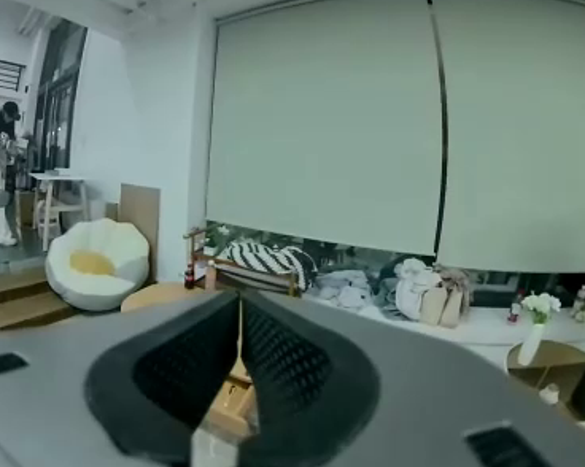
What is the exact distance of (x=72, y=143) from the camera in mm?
2428

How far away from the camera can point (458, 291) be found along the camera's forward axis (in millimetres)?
1319

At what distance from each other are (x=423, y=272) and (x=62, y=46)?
265.37 inches

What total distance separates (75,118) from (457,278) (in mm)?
4560

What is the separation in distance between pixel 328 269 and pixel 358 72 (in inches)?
58.44

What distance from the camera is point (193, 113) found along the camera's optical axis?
1623 mm

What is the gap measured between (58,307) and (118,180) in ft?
4.62

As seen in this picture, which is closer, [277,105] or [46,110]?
[277,105]

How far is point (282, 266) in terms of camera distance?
131.6cm

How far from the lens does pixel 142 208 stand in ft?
6.59

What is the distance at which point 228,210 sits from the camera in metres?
1.93

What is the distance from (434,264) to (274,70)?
1.75 metres

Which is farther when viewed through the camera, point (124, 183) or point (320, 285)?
point (124, 183)

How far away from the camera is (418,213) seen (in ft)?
4.89

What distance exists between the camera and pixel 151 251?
203.4 centimetres

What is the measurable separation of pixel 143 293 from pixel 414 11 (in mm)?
2523

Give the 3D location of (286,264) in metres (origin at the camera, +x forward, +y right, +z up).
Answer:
(1.327, -0.028, -0.167)

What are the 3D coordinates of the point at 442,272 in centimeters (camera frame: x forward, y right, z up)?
(141.5, 90.0, -26.0)

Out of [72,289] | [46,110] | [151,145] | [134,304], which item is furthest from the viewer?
[46,110]

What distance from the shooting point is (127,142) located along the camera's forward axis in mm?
1949

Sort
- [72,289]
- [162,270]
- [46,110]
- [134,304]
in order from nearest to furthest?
[134,304] < [72,289] < [162,270] < [46,110]

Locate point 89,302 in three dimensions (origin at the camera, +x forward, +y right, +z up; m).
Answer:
(1.457, -1.477, -0.611)
